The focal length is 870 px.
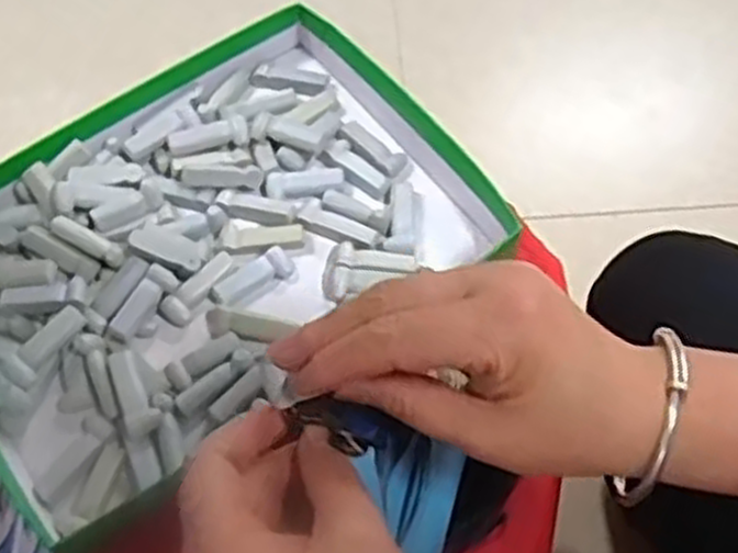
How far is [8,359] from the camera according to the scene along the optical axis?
0.48 metres

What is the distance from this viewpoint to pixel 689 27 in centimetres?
123.6

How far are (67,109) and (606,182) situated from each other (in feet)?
2.43

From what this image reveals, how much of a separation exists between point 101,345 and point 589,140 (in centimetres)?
80.6

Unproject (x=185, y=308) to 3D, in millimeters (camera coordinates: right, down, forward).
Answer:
(-108, 19, 510)

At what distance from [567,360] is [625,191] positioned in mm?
856

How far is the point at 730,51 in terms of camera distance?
122.0 cm

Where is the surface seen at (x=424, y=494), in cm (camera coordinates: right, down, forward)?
(2.4, 9.5, 38.5)

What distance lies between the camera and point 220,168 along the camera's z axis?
54.2cm

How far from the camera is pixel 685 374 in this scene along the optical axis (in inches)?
12.96

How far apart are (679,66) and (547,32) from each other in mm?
187

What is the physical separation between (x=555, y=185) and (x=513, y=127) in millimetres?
96

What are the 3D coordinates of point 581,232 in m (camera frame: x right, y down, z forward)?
(0.261, -0.055, 1.086)

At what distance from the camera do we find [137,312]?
0.50 metres

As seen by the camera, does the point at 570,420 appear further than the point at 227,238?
No

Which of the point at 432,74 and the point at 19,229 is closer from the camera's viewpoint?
the point at 19,229

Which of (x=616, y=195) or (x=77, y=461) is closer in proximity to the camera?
(x=77, y=461)

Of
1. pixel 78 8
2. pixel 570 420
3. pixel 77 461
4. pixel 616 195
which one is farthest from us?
pixel 78 8

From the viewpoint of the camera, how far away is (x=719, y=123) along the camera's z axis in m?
1.15

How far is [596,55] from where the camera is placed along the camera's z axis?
1.21m

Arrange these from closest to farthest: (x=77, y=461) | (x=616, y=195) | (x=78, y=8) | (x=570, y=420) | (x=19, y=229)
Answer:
1. (x=570, y=420)
2. (x=77, y=461)
3. (x=19, y=229)
4. (x=616, y=195)
5. (x=78, y=8)

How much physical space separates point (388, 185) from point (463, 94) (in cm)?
66.1

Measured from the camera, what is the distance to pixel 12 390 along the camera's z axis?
18.24 inches
